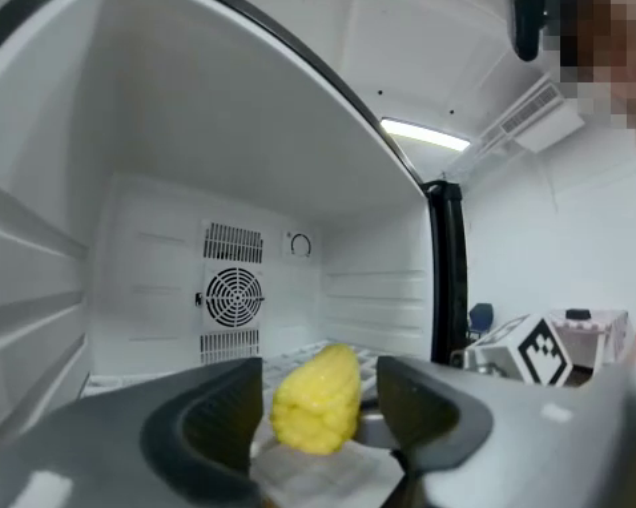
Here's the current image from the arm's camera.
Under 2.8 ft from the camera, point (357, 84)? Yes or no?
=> no
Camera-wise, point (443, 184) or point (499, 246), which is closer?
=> point (443, 184)
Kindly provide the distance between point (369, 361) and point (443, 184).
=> 0.9 ft
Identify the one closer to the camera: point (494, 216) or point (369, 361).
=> point (369, 361)
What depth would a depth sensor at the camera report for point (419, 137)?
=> 7.1 ft
